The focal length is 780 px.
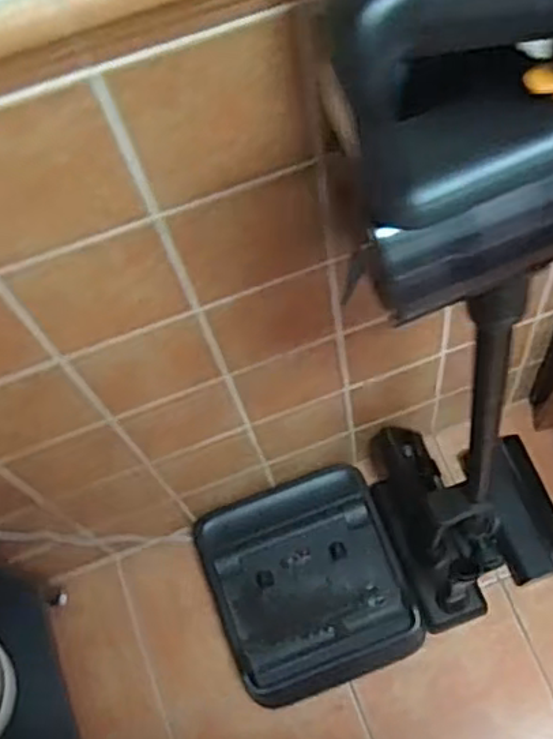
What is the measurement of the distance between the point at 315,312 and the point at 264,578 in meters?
0.50

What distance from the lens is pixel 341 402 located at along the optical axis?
1.14 metres

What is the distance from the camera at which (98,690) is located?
119.3cm

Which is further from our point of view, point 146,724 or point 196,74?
point 146,724

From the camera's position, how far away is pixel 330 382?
1.08 metres

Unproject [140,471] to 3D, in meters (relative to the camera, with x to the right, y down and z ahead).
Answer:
(-0.182, 0.147, 1.085)

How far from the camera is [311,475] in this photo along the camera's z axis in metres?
1.28

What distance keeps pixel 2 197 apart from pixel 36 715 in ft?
2.65

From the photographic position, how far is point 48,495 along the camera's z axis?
109.0 cm

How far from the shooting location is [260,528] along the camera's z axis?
4.118 feet

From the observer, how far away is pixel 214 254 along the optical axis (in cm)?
77.8

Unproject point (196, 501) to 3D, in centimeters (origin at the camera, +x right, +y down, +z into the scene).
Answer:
(-12.3, 21.5, 123.2)

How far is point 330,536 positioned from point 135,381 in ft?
1.53

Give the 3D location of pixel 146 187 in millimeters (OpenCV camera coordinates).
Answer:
(-104, -142, 697)

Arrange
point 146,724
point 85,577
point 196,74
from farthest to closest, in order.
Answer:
point 85,577 → point 146,724 → point 196,74

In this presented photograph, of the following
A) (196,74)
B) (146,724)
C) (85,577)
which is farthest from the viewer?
(85,577)

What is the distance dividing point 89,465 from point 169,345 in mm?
262

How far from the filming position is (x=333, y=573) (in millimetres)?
1211

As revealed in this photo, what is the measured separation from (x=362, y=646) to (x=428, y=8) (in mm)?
1002

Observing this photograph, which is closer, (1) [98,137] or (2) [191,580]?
(1) [98,137]

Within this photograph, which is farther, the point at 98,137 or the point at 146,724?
the point at 146,724

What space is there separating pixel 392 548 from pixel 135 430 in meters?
0.46

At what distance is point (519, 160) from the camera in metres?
0.44
